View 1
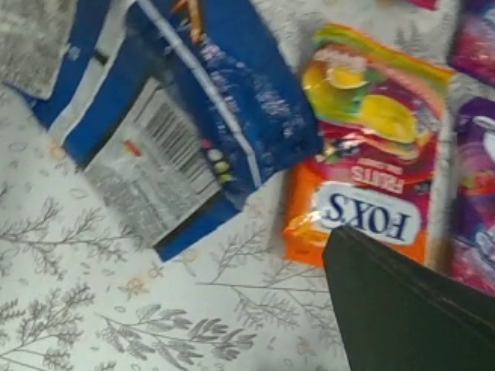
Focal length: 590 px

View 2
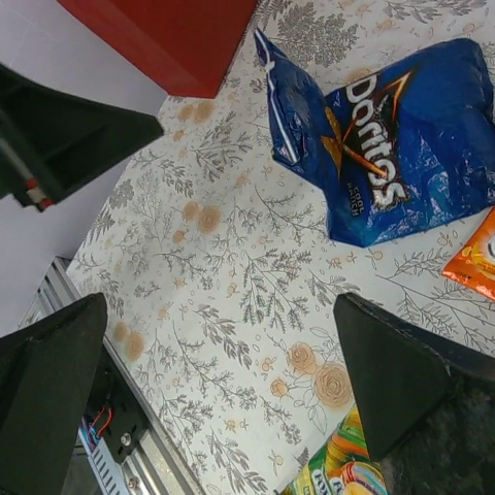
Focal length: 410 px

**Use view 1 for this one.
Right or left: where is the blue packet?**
left

